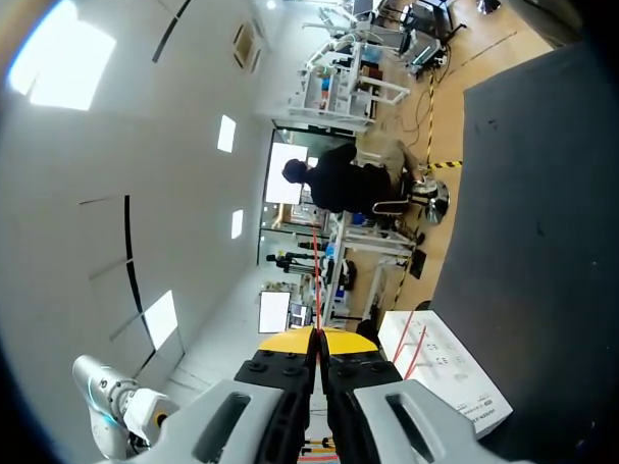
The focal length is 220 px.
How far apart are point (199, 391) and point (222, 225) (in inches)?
111.47

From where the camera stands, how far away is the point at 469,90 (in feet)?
0.863

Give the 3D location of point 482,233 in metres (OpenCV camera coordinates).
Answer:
(0.271, 0.000, 0.257)

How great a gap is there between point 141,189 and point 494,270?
236.8 cm

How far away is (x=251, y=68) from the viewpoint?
309.3 cm

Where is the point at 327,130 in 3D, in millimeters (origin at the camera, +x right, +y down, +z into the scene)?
(469, -2728, 5289)

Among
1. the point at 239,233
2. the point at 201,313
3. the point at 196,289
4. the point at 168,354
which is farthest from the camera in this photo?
the point at 239,233

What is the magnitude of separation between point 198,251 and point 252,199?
2.443m

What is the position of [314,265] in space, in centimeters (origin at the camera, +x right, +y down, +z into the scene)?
(9.9, 66.3, 421.4)

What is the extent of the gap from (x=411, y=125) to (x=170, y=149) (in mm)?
2721

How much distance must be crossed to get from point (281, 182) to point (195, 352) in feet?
9.262

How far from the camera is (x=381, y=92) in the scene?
308.7 cm

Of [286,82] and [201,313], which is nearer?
[201,313]

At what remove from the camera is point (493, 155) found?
0.232 meters

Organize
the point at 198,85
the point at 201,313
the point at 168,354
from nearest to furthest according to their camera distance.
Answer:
the point at 198,85
the point at 168,354
the point at 201,313

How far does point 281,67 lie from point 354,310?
504.8 cm

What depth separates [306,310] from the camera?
2451mm

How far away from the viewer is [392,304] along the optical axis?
6.915 ft

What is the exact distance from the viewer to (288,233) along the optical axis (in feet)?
19.608

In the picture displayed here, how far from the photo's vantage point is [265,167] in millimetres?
5595

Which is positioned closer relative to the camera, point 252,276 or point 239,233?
point 239,233

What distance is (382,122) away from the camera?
10.234 feet

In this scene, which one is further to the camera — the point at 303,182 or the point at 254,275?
the point at 254,275
